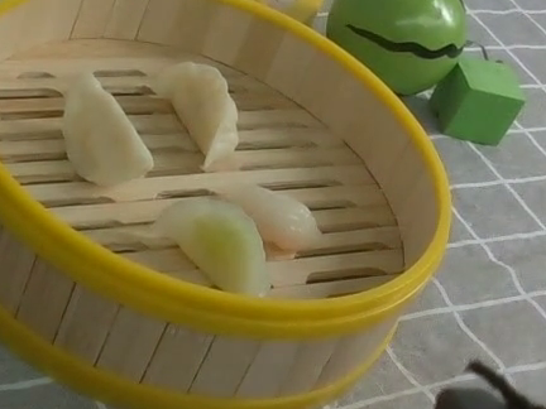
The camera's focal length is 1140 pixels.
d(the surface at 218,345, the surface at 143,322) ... 29 millimetres
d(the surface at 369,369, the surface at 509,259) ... 144 millimetres
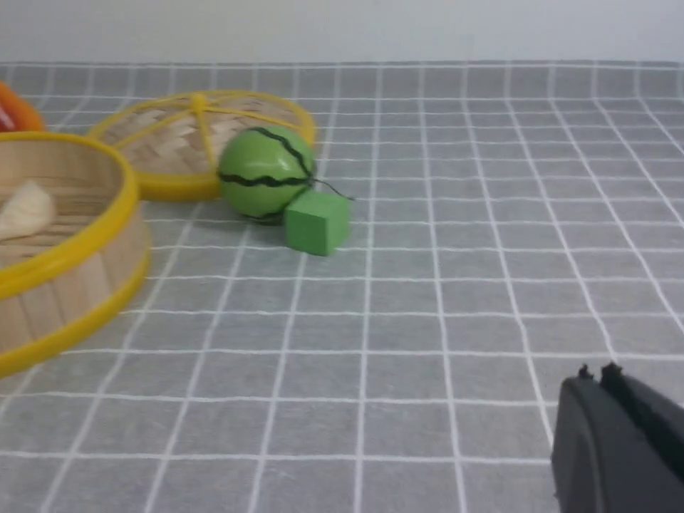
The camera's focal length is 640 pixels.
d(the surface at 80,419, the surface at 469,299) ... 254 millimetres
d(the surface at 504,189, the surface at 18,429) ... 420 millimetres
